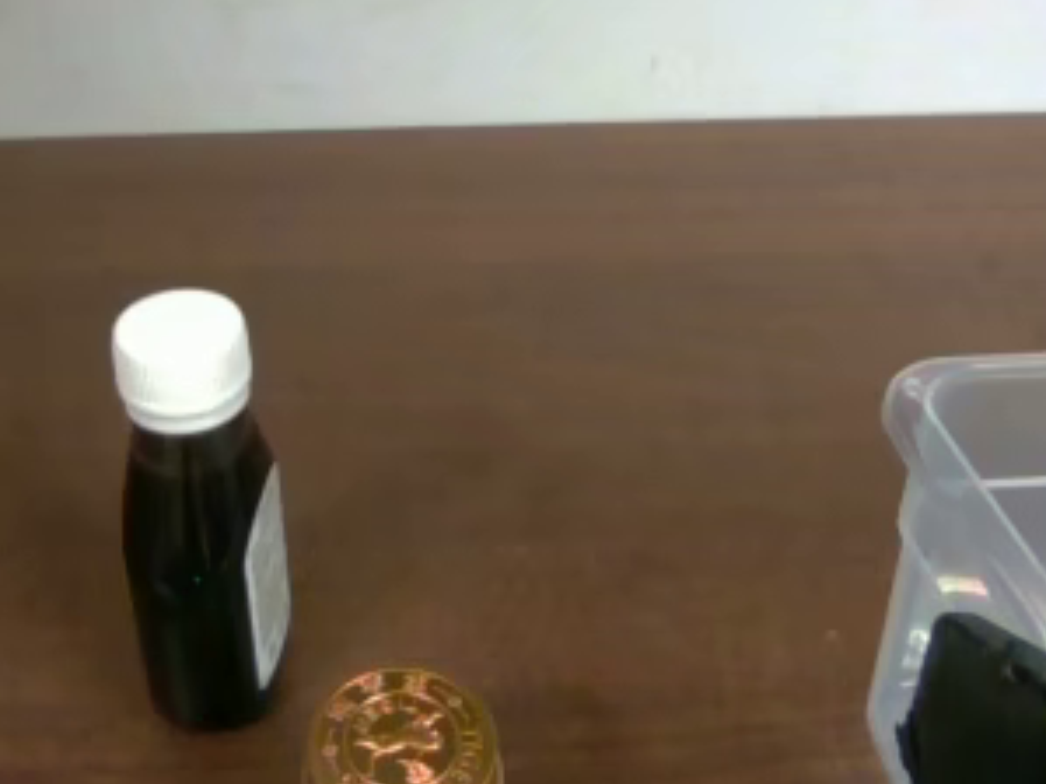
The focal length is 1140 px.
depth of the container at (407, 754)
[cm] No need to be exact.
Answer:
roughly 23 centimeters
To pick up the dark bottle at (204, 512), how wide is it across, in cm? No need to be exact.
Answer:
roughly 4 centimeters
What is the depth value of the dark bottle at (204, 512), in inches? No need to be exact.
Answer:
roughly 10 inches
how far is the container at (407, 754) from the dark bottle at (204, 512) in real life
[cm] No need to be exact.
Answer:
roughly 7 centimeters
